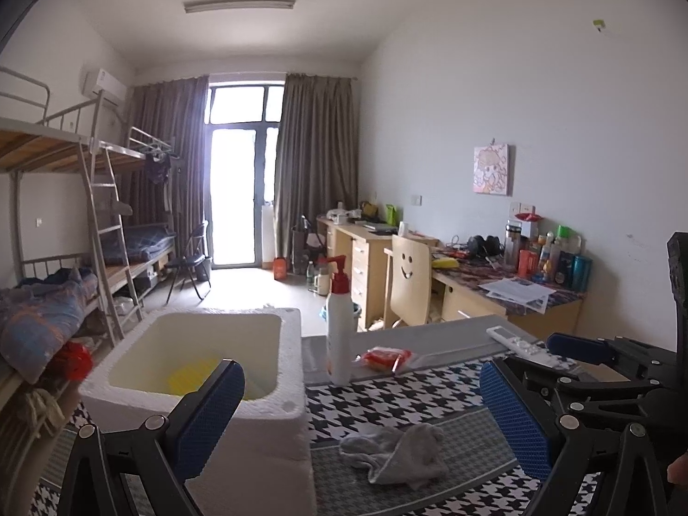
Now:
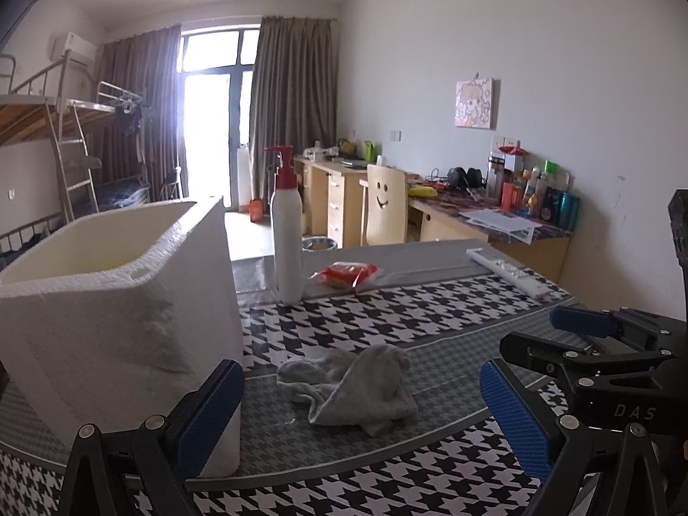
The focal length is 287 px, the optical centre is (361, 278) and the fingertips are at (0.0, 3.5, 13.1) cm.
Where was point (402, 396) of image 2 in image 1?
[437, 461]
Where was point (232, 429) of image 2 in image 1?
[309, 489]
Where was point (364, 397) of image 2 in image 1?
[409, 463]
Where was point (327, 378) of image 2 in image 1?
[380, 449]
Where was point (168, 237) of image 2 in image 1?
[285, 367]
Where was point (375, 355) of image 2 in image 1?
[417, 431]
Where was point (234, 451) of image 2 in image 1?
[311, 505]
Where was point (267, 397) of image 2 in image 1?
[331, 463]
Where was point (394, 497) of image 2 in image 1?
out of view
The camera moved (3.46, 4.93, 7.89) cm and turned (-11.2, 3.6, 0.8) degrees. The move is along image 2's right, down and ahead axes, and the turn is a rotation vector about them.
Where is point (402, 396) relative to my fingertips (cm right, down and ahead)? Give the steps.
In image 1: (437, 461)
Lens distortion: too large to triangulate
Depth ≈ 22.7 cm
Right of the camera ≈ 3.5 cm
Down from the camera ≈ 10.0 cm
From the fingertips = (right, down, depth) - fingertips = (3.5, 10.0, 22.7) - (0.0, 3.5, 13.1) = (3.5, 6.5, 9.6) cm
Between the fingers? no
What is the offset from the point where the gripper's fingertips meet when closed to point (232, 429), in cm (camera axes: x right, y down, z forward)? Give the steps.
In image 1: (309, 489)
Lens distortion: too large to triangulate
Depth ≈ 16.7 cm
Right of the camera ≈ -9.1 cm
Down from the camera ≈ 10.7 cm
From the fingertips = (right, down, depth) - fingertips = (-9.1, 10.7, 16.7) - (0.0, 3.5, 13.1) = (-9.1, 7.2, 3.6) cm
Between the fingers? no
